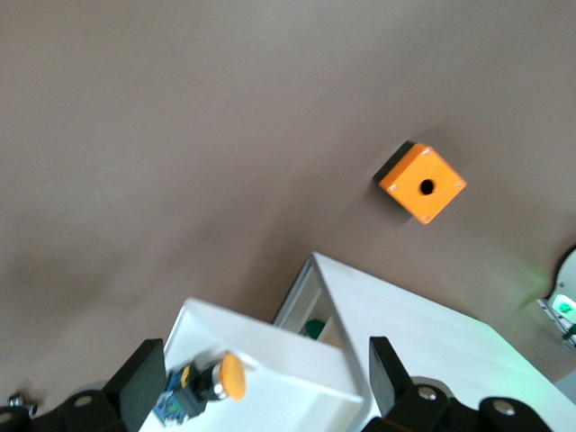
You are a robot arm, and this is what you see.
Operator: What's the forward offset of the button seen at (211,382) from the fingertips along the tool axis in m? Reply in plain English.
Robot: Approx. 0.118 meters.
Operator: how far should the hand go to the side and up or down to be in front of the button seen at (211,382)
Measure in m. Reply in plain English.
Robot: The offset is 0.055 meters left and 0.093 meters down.
